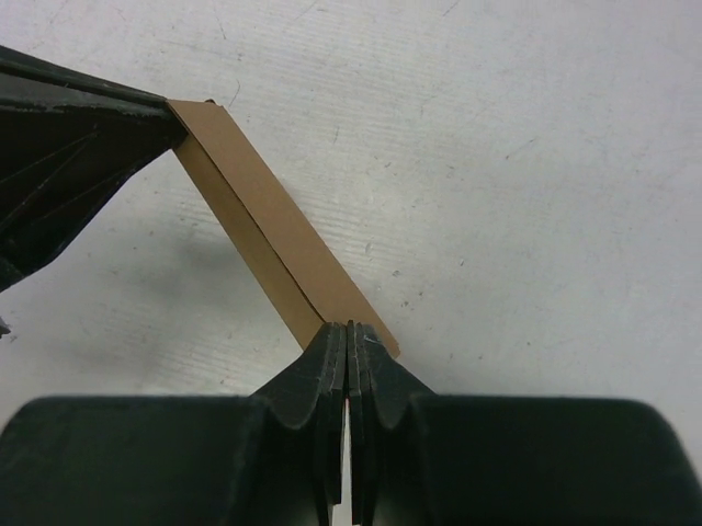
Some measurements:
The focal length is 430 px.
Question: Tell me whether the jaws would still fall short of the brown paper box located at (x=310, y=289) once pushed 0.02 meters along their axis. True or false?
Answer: false

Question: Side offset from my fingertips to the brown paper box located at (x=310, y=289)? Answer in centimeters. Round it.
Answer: 1 centimeter to the left

